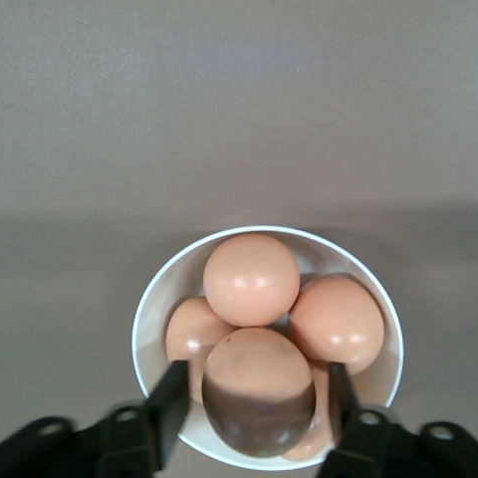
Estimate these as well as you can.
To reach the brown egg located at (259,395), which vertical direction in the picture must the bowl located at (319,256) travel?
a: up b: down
b
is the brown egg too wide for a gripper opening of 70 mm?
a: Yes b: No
b
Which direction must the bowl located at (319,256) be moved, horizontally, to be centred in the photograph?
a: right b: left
b
